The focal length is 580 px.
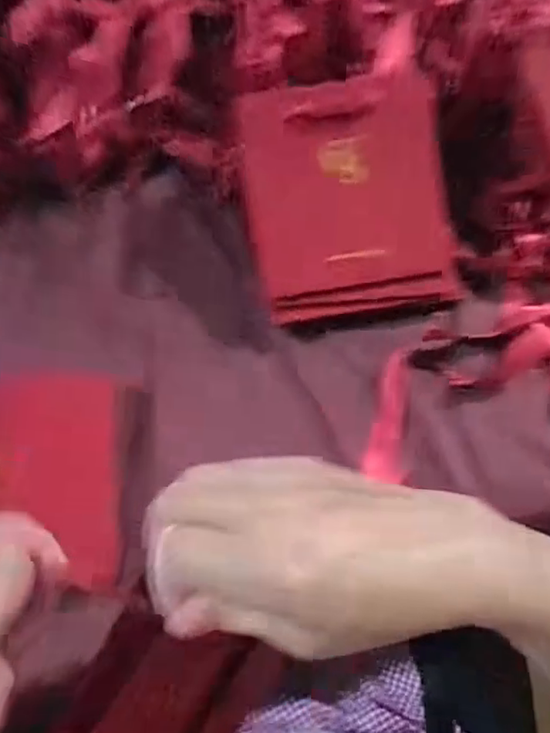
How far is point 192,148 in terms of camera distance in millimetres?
507

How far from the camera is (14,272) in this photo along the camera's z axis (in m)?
0.493

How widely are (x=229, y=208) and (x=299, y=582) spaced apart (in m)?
0.373

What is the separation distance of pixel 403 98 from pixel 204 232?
0.598 feet

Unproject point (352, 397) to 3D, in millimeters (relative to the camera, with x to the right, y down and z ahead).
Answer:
(58, 24, 430)

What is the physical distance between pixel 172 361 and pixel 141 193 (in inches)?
6.46

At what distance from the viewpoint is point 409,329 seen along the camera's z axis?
17.65 inches

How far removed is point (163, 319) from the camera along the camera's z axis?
450 millimetres

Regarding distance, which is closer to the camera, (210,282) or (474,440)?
(474,440)

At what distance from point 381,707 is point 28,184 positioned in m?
0.528

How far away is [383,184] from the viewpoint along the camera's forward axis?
45.1 cm

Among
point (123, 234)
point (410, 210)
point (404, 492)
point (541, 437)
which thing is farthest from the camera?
point (123, 234)

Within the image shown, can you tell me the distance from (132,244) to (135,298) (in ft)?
0.182

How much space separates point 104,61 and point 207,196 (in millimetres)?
117

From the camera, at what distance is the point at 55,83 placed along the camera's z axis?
477 mm

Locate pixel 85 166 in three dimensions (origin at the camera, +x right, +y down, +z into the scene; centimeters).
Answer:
(-14.9, -15.6, 49.9)

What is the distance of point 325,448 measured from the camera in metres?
0.416

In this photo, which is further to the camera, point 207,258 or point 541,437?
point 207,258

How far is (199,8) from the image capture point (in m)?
0.481

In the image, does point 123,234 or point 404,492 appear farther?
point 123,234

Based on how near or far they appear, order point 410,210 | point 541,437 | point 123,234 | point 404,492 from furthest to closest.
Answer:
point 123,234 > point 410,210 > point 541,437 > point 404,492

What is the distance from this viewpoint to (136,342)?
1.435ft

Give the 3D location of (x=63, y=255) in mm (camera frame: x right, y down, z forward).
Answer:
(-169, -87, 497)
